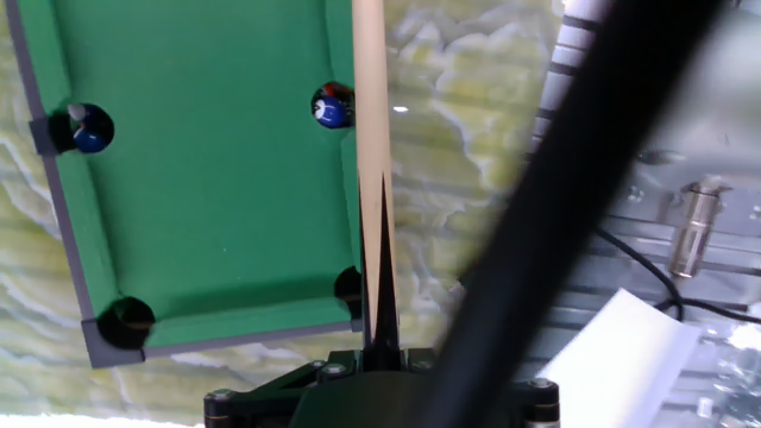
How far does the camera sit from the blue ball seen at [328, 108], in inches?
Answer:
16.0 in
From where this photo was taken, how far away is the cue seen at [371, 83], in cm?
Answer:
16.5 cm
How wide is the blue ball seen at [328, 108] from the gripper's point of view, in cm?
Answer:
2.4 cm
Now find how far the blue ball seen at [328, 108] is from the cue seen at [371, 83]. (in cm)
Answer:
24.7 cm
